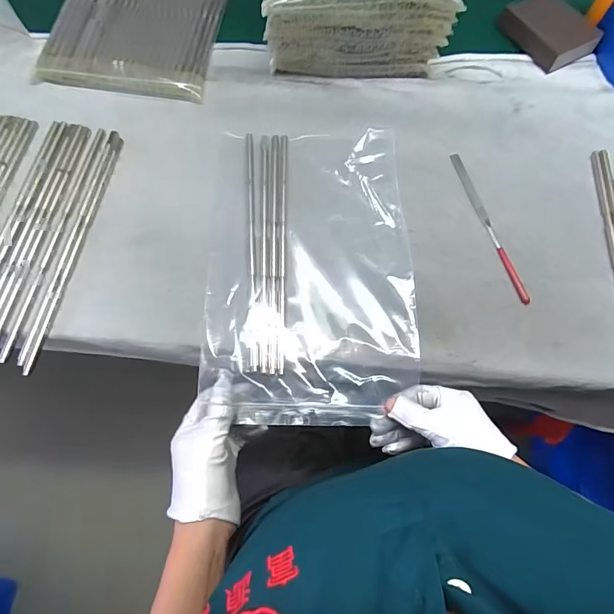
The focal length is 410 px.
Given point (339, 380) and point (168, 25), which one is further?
point (168, 25)

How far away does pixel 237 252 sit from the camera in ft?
1.328

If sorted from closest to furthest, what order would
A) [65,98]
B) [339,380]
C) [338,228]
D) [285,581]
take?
[285,581] → [339,380] → [338,228] → [65,98]

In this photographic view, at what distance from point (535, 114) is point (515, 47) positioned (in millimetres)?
100

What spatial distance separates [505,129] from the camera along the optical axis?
45.3 centimetres

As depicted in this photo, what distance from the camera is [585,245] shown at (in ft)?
1.344

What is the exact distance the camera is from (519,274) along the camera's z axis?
398 millimetres

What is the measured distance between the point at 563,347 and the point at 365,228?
0.216m

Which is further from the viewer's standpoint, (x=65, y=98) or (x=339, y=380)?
(x=65, y=98)

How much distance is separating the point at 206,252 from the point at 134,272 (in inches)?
2.87

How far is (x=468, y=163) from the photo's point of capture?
1.437 ft

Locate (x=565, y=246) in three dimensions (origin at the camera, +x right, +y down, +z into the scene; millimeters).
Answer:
(259, -61, 409)

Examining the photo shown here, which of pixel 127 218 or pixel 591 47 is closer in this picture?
pixel 127 218

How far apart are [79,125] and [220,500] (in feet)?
1.341

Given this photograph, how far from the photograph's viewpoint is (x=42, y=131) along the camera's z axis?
0.438 meters

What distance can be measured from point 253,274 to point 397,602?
283mm

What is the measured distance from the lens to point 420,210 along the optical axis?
421mm

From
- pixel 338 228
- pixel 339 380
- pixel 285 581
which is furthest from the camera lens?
pixel 338 228

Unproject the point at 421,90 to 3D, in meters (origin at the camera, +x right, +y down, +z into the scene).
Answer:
(0.128, -0.242, 0.457)

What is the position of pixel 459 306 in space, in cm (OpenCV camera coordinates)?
(14.6, 0.0, 39.2)

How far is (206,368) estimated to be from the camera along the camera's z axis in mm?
366

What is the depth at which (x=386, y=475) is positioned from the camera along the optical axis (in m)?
0.260

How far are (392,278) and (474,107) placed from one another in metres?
0.231
